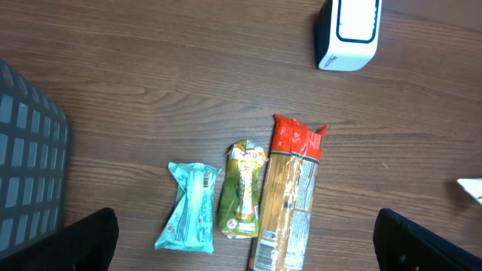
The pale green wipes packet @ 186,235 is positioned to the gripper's left.
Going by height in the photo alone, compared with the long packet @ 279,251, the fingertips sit higher.
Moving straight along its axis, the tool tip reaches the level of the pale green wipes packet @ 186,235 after 173 millimeters.
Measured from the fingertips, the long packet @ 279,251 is 289 millimeters away.
